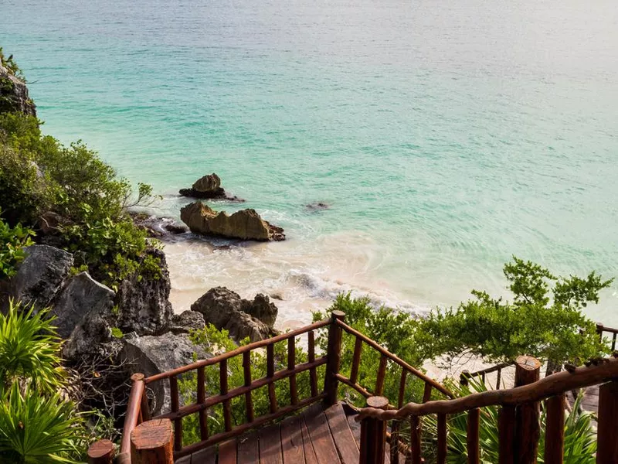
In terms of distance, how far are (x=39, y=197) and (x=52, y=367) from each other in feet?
14.8

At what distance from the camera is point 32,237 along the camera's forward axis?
32.3 feet

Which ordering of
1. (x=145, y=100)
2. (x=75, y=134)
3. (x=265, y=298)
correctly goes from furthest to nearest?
(x=145, y=100)
(x=75, y=134)
(x=265, y=298)

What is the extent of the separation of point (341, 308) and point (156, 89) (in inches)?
1853

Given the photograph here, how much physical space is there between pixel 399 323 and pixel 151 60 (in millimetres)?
61571

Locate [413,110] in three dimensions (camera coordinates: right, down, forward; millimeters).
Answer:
(9180, -10671, 47062)

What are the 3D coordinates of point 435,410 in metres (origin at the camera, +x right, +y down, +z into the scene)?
(0.71, 1.00, 3.00)

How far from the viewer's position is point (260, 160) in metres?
33.8

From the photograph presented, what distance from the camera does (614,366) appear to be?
1.93 metres

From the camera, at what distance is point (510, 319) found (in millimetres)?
9656

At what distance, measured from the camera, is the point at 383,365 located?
5.64 meters

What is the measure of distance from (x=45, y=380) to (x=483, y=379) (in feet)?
16.3

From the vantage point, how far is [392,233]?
78.7 feet

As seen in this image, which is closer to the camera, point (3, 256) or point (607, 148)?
point (3, 256)

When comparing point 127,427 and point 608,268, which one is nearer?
point 127,427

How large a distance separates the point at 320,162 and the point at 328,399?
2840 centimetres

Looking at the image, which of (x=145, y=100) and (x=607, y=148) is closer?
(x=607, y=148)

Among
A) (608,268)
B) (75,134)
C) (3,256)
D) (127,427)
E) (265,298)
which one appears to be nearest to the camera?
(127,427)

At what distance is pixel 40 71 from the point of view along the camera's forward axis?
53625 millimetres

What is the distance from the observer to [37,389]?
6.14 meters

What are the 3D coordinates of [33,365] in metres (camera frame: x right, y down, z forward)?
(-3.16, 1.53, 6.16)

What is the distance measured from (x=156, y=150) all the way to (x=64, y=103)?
14974mm

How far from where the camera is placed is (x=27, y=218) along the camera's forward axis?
1011cm
